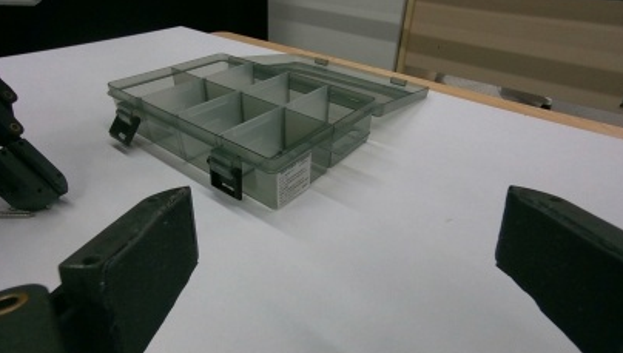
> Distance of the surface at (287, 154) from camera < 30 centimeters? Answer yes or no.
yes
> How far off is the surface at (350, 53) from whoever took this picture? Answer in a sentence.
It's roughly 151.7 centimeters from the lens.
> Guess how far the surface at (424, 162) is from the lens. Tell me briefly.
Looks like 27.5 centimeters.
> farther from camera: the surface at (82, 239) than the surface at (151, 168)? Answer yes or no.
no
